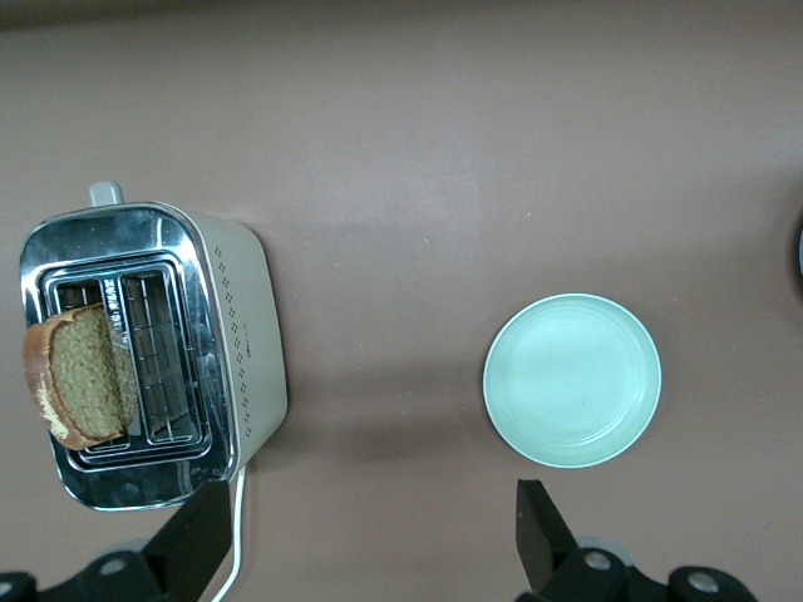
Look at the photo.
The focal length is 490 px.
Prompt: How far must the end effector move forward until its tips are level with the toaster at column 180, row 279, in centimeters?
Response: Roughly 22.1 centimeters

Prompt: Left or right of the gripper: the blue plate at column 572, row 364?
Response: Right

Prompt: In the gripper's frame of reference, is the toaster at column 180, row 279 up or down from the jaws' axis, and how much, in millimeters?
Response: Up by 64 millimeters

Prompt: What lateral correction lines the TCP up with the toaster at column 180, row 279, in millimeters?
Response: Left by 167 millimeters

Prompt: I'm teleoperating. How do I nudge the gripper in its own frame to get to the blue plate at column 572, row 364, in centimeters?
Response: Right by 20.1 centimeters, then down by 3.9 centimeters, then forward by 39.0 centimeters

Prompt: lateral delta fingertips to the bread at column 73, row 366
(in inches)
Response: Left by 9.3 inches

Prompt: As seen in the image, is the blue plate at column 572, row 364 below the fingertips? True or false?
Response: False

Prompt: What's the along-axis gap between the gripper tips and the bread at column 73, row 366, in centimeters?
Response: Roughly 19.3 centimeters

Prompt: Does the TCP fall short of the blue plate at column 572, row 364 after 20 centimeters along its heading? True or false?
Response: True

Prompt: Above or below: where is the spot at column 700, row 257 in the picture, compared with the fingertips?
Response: Above

